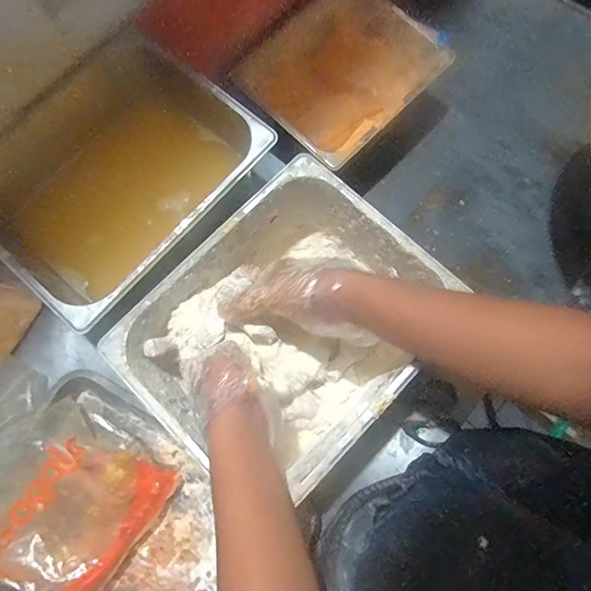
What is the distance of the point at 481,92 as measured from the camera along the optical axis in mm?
963

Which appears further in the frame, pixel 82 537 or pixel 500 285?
pixel 500 285

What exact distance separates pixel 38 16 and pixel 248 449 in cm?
51.2

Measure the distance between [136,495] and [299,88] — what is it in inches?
31.23

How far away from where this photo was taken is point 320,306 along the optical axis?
45.2 centimetres

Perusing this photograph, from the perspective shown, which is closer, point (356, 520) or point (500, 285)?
point (356, 520)

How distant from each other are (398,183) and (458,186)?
12.8 centimetres

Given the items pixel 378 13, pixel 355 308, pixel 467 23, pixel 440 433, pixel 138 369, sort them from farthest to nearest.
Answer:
pixel 467 23, pixel 378 13, pixel 440 433, pixel 138 369, pixel 355 308

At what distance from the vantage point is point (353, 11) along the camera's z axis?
0.836 metres

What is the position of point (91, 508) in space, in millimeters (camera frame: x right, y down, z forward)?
(-241, 252, 525)

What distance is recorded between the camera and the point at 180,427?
18.14 inches

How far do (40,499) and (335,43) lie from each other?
90.2 centimetres

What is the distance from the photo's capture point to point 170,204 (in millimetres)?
627

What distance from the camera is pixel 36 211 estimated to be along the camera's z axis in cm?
56.4

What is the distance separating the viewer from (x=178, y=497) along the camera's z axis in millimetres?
577

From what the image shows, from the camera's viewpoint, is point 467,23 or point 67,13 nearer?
point 67,13

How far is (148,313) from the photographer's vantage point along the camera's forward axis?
49.1cm

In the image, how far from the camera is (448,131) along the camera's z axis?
3.244 ft

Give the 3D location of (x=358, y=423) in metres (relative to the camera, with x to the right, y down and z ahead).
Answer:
(0.065, 0.131, 0.456)

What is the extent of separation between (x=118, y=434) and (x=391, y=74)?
2.707ft

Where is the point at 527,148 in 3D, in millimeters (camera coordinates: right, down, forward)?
(489, -310, 939)

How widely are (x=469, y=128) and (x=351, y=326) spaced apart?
73.2 cm

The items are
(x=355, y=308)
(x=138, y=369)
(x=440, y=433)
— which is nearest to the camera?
(x=355, y=308)
